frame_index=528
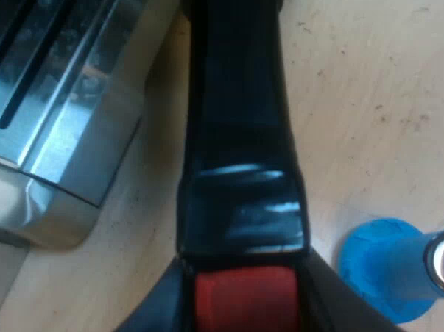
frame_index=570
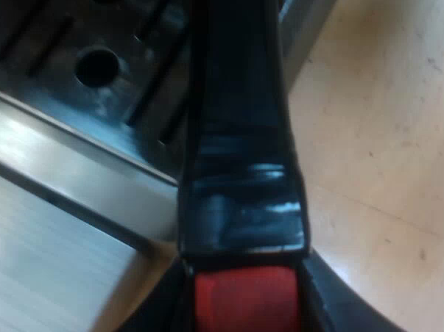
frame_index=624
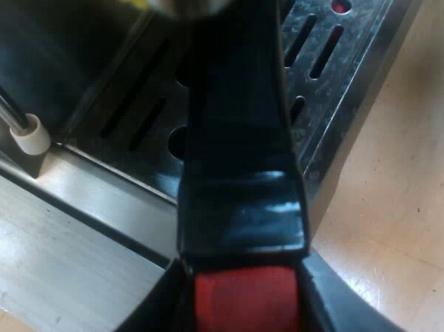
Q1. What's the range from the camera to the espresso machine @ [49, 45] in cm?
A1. 18.9 cm.

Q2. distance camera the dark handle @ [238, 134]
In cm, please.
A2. 9.6 cm.

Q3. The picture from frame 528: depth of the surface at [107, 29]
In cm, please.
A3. 19.5 cm.

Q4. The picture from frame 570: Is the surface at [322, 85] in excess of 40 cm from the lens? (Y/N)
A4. N.

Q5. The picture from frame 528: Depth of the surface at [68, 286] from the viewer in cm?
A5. 21.9 cm.

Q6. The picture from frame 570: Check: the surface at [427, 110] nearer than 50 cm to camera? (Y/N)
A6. Y.

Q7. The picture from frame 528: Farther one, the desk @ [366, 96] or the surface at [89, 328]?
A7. The desk @ [366, 96].

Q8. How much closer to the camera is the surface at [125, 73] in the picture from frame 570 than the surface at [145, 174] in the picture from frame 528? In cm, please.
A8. 4.6 cm.

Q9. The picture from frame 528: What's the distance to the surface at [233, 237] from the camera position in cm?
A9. 8.7 cm.

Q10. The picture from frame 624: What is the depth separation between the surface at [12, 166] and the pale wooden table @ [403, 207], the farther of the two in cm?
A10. 3.9 cm.

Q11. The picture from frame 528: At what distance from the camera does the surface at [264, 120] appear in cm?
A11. 9.7 cm.

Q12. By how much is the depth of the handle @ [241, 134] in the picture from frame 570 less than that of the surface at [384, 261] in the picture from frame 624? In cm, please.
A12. 16.0 cm.

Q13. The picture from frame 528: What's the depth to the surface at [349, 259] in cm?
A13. 21.5 cm.

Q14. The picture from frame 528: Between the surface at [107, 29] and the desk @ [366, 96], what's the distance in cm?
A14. 14.4 cm.

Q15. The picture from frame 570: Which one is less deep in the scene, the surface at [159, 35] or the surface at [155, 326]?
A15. The surface at [155, 326].

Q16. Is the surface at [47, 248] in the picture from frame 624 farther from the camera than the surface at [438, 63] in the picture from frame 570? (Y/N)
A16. N.

